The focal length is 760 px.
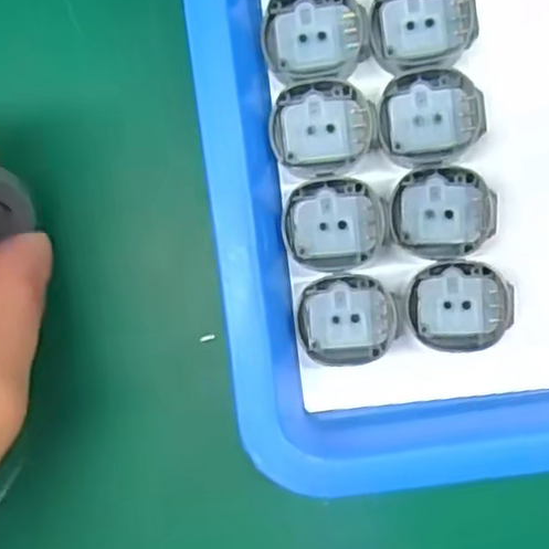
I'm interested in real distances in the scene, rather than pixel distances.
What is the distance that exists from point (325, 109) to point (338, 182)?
2.0 cm

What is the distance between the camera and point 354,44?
0.209m

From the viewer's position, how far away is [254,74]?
21.3cm

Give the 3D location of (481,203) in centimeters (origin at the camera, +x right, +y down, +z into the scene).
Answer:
(5.6, -1.9, 20.4)

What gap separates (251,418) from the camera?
19.5 cm

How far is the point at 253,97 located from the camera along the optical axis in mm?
213

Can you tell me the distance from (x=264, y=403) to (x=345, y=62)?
0.095m

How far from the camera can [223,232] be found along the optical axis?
0.197 metres

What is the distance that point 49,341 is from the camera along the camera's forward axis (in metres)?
0.232

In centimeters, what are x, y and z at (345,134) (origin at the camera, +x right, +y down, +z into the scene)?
(2.0, -3.8, 20.9)

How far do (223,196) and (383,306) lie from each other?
5.3cm

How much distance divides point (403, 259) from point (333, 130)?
0.132 feet

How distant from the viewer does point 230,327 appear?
196 millimetres

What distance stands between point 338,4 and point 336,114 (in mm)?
30

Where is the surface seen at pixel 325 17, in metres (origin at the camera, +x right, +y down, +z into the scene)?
(0.014, -0.070, 0.210)

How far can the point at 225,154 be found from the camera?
19.7 cm

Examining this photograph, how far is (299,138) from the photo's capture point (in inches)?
8.27
